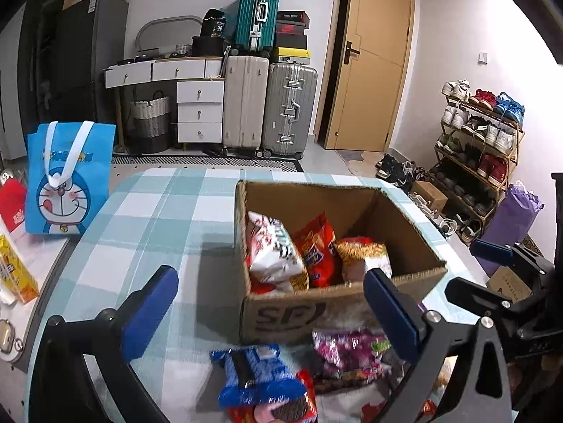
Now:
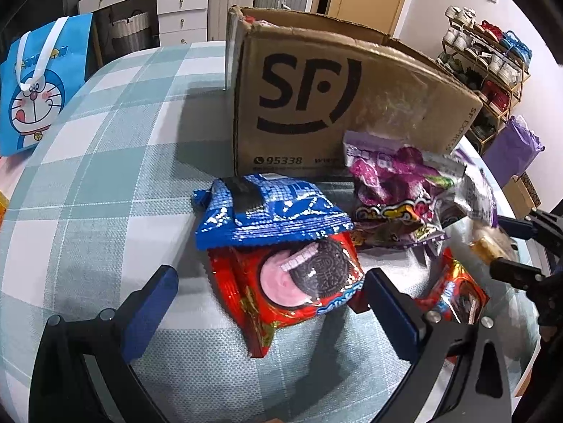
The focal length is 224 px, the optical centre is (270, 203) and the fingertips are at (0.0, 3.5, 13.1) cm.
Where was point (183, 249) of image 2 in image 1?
[205, 385]
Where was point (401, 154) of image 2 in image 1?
[355, 333]
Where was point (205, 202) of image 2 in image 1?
[220, 362]
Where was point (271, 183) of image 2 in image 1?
[261, 368]
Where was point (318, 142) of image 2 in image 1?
[297, 332]
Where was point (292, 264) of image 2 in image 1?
[273, 407]
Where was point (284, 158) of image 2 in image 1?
[273, 339]
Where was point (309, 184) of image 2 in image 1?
[285, 366]
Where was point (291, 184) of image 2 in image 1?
[273, 369]
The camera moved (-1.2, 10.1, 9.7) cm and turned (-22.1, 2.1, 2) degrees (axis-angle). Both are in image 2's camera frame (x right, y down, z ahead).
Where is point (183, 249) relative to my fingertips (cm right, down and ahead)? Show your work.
Same point in image 1: (205, 385)
Lens distortion: too large to triangulate
Depth ≈ 16.4 cm
Right of the camera ≈ -6.9 cm
Down from the camera ≈ 3.6 cm
Offset = (right, down, depth) - fingertips = (-6.9, 3.6, 16.4) - (0.0, 3.5, 13.1) = (-6.9, 0.1, 3.3) cm
Between the fingers? no
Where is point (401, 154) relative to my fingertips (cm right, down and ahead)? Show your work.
Same point in image 1: (355, 333)
Lens distortion: too large to triangulate
Depth ≈ 16.0 cm
Right of the camera ≈ 10.8 cm
Down from the camera ≈ -4.0 cm
Offset = (right, down, depth) - fingertips = (10.8, -4.0, 16.0) - (0.0, 3.5, 13.1) = (10.8, -7.5, 2.9) cm
Between the fingers? no
